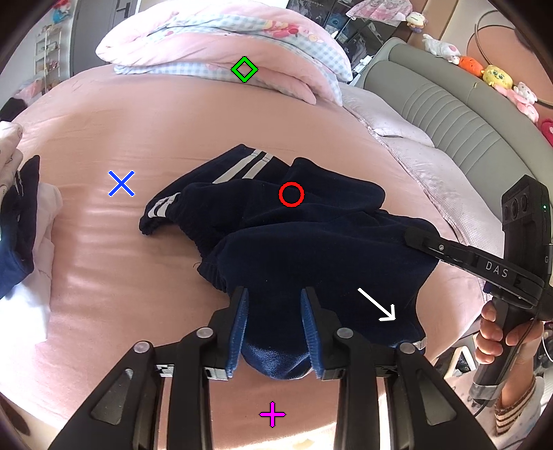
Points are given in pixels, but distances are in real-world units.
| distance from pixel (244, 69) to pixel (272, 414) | 32.7 in. |
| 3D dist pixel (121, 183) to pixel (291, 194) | 9.2 in. |
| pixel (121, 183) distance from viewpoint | 9.2 in. |
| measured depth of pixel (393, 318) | 6.0 in. |
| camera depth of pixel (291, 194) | 9.5 in. |
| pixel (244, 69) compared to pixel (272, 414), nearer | Pixel (272, 414). |
